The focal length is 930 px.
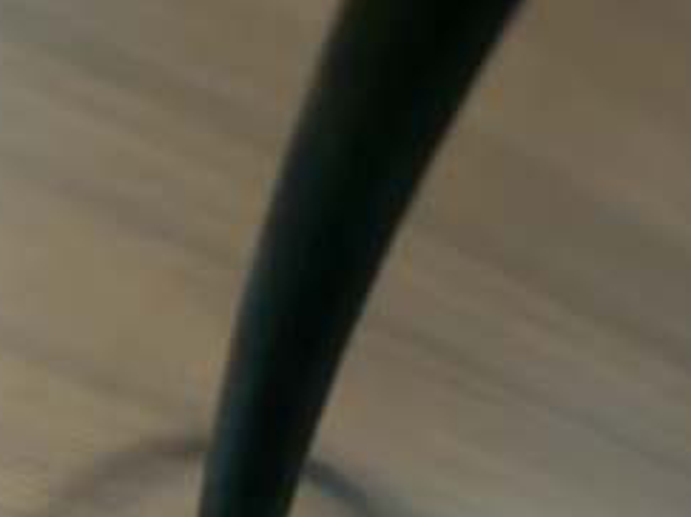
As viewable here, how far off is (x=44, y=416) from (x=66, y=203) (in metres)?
0.067

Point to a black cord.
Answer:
(317, 242)

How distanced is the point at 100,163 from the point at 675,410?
227 mm

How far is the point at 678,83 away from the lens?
389mm

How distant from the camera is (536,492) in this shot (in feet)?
1.070

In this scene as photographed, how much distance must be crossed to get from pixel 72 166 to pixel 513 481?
0.601 ft

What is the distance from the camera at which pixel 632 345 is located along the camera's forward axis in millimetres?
354

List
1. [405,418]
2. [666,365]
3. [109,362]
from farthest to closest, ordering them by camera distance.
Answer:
[666,365] → [405,418] → [109,362]

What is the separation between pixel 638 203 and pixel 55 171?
0.218m

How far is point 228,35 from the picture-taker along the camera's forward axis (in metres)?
0.319

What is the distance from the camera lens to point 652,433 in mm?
350

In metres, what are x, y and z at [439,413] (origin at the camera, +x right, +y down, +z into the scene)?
(0.031, 0.053, 0.319)

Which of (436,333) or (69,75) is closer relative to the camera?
(69,75)

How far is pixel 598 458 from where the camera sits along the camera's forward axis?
0.339 m

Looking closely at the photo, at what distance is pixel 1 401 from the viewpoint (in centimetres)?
26.5

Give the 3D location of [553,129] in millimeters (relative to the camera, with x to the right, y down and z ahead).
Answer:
(76, -47, 361)

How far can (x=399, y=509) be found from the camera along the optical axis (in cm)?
30.6

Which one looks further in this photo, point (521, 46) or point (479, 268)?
point (521, 46)
